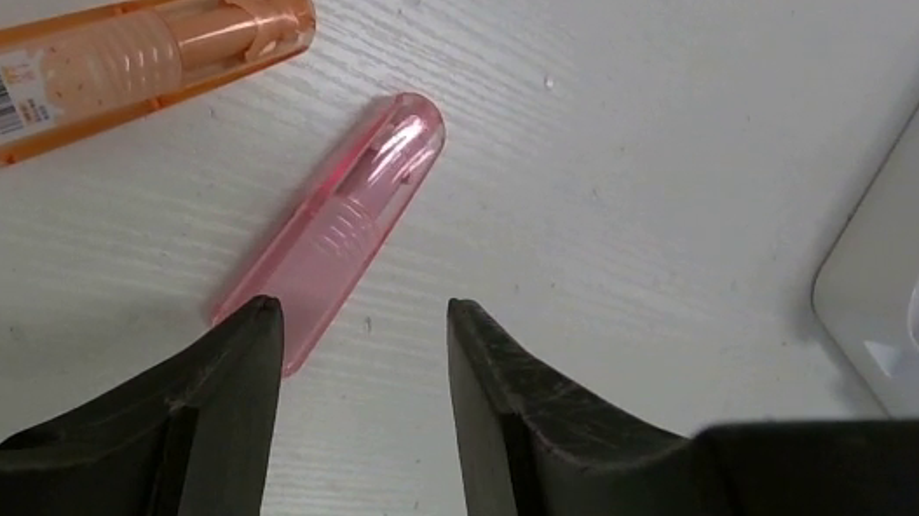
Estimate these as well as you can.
### To get the orange tube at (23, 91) farther from the gripper, should someone slide it right or left in the camera image?
left

### If this image were spun half a turn, would the gripper appear left of the orange tube?
yes

